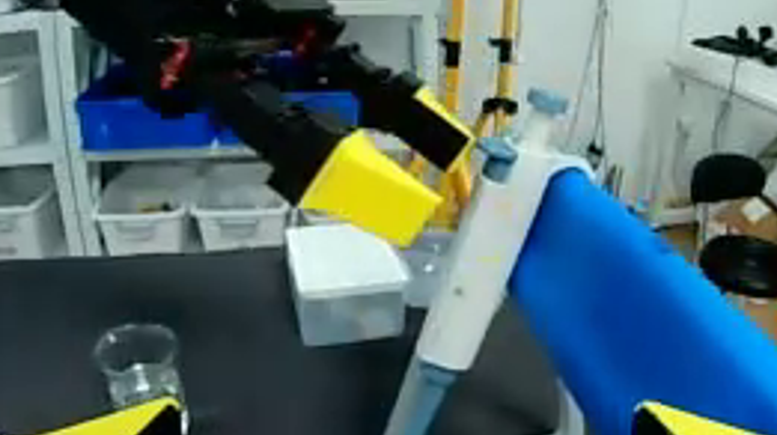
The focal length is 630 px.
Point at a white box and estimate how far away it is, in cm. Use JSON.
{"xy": [349, 275], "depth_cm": 58.4}
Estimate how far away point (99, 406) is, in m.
0.473
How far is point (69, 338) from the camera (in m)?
0.558
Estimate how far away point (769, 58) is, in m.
1.992
